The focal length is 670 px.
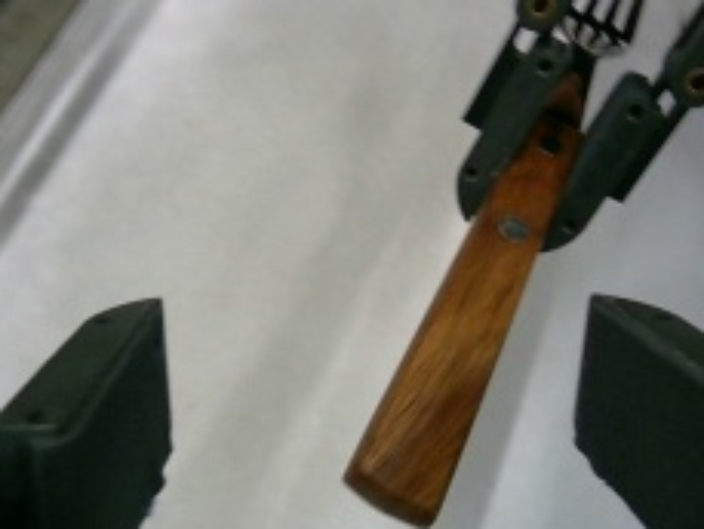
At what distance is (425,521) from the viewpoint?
0.105 metres

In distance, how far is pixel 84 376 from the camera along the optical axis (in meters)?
0.073

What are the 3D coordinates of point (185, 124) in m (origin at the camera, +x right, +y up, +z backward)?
(-0.054, 0.045, -0.216)

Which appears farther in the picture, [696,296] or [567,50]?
[696,296]

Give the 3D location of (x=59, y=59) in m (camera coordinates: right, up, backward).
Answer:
(-0.098, 0.068, -0.221)

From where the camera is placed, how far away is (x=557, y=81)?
0.450 ft

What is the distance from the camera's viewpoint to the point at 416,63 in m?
0.233

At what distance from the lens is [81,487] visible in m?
0.065

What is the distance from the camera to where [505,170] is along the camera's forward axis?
146 mm

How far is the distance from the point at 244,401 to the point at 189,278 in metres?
0.041

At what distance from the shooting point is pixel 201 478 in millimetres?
175

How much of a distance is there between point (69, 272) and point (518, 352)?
0.439 feet

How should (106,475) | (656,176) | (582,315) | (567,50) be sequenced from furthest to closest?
(656,176), (582,315), (567,50), (106,475)

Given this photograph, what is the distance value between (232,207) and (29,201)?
0.062m

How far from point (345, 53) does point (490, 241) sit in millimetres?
123

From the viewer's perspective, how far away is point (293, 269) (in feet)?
0.656

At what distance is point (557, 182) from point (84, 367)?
0.107 meters

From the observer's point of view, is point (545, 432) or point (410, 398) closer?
point (410, 398)

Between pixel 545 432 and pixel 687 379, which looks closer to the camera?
pixel 687 379

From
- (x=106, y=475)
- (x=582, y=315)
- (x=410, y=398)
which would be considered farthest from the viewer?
(x=582, y=315)

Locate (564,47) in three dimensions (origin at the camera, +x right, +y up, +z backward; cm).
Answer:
(4.3, 4.4, -13.9)

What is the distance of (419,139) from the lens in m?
0.221

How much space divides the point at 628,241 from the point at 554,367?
0.050m
